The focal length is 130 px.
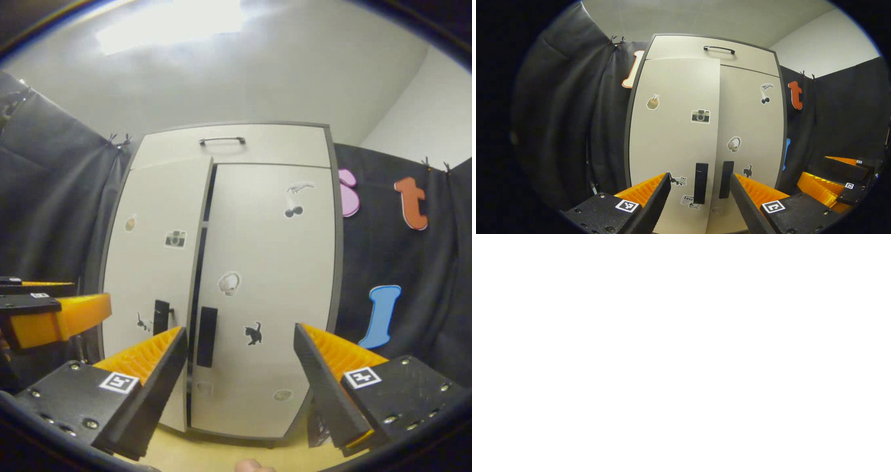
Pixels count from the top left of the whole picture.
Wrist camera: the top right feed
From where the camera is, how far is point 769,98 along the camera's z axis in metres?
0.34

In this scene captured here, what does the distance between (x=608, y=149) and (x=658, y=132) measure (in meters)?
0.54

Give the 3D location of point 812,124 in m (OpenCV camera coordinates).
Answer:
(1.001, 0.068, 0.632)

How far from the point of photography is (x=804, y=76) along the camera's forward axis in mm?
679

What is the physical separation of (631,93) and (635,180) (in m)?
0.29

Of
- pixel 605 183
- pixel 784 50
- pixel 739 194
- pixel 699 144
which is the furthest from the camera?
pixel 784 50

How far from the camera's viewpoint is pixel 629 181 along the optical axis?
31.9cm

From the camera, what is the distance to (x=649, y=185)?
10.9 cm

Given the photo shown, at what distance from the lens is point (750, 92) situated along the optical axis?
0.35 meters

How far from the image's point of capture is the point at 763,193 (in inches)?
3.03

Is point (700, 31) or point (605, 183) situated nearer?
point (605, 183)

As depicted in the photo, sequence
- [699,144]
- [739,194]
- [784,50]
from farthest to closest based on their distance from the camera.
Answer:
[784,50]
[699,144]
[739,194]

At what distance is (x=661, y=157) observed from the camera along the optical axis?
0.31 m

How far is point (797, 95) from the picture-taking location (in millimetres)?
662

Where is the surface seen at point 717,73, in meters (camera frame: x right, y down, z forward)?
(0.091, -0.139, 0.331)

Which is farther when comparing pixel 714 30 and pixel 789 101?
pixel 714 30

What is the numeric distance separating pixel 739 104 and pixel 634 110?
0.30 metres

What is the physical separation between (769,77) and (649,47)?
17.55 inches

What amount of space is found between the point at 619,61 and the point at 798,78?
1372 mm

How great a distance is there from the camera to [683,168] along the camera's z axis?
298 millimetres

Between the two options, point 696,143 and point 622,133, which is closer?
point 696,143

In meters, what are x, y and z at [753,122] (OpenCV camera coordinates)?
(0.199, 0.019, 0.332)

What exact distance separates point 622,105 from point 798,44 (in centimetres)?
216.3
